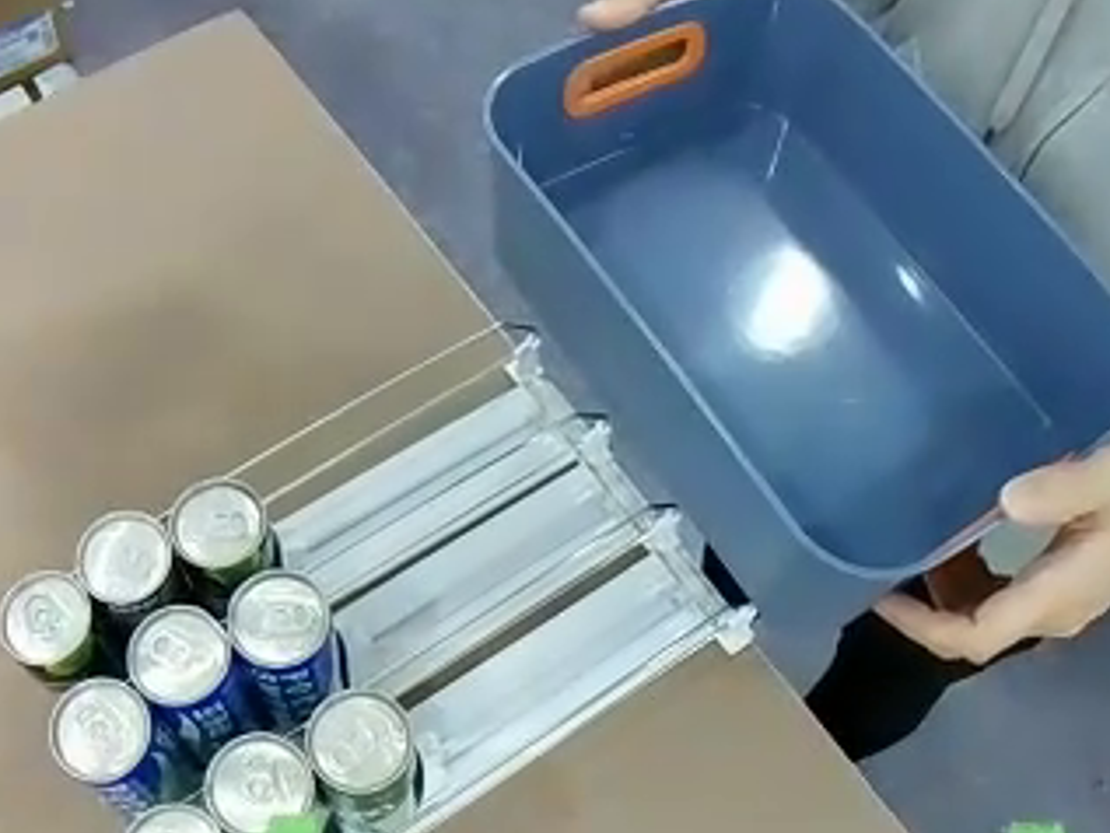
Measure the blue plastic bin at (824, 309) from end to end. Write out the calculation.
Real span ≈ 28.8 cm
Endpoints: (588, 41), (990, 513)
Span in the image = √((990 − 588)² + (513 − 41)²) = 620 px
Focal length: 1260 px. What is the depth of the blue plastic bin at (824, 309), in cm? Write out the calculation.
Depth = focal length × real span ÷ span in the image = 1260 × 28.8 ÷ 620 = 58.5 cm
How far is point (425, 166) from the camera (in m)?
1.98
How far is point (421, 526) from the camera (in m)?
0.78
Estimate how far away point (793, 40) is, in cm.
60.3
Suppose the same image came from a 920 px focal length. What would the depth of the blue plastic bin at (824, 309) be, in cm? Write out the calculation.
Depth = focal length × real span ÷ span in the image = 920 × 28.8 ÷ 620 = 42.7 cm
